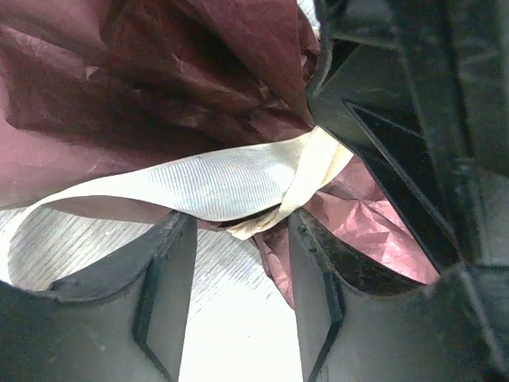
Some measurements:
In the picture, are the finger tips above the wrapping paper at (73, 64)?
no
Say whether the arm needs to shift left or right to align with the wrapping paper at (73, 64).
left
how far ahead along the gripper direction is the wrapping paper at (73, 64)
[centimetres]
1.5 cm
